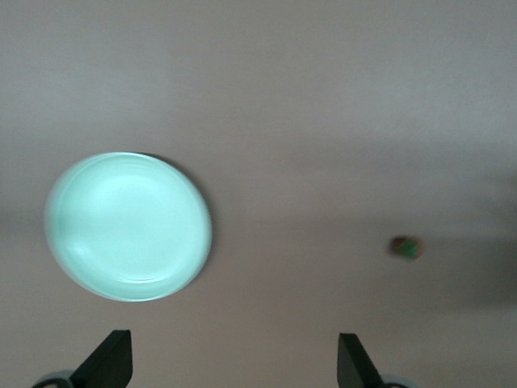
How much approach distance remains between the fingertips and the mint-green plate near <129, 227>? 0.304 m.
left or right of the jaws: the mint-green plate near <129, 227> Left.
